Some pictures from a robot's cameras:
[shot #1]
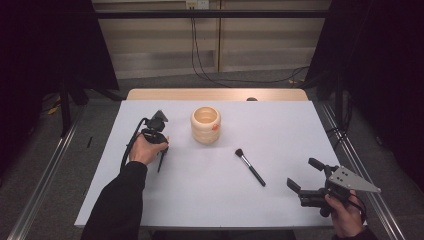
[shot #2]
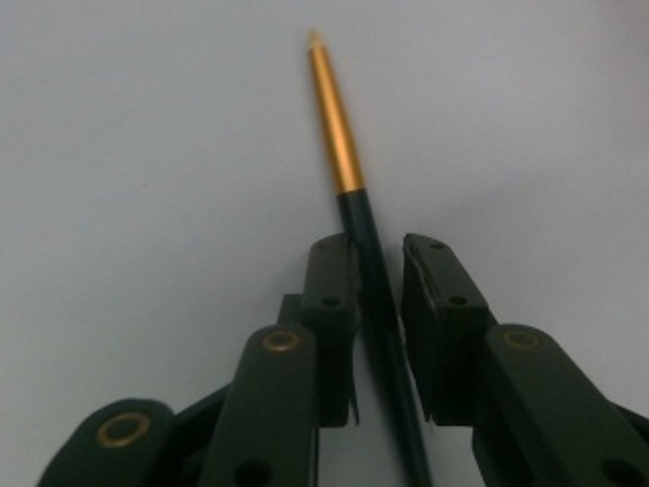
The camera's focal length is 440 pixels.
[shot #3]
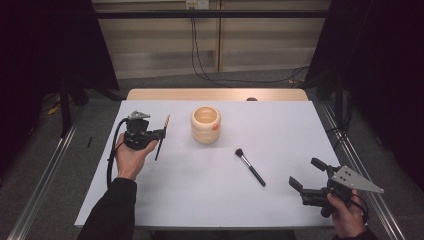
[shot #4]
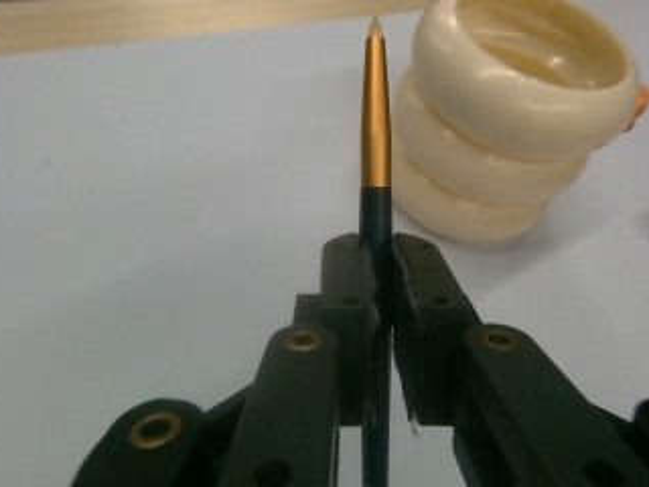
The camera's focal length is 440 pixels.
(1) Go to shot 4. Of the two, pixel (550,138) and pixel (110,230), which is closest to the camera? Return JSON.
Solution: {"result": "pixel (550,138)"}
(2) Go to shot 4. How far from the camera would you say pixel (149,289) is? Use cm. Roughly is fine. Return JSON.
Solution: {"result_cm": 20}
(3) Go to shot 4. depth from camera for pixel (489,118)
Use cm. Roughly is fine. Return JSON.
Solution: {"result_cm": 17}
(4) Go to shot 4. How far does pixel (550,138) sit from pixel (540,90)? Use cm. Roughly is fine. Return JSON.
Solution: {"result_cm": 2}
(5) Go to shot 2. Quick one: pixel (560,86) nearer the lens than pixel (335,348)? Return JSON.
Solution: {"result": false}
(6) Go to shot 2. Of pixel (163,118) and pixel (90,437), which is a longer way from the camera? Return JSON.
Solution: {"result": "pixel (163,118)"}
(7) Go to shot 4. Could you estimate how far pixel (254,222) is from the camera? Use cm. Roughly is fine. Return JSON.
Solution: {"result_cm": 23}
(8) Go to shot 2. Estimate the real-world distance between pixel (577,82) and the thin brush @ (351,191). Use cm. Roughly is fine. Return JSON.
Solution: {"result_cm": 7}
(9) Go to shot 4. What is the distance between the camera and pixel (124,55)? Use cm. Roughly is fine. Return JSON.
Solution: {"result_cm": 28}
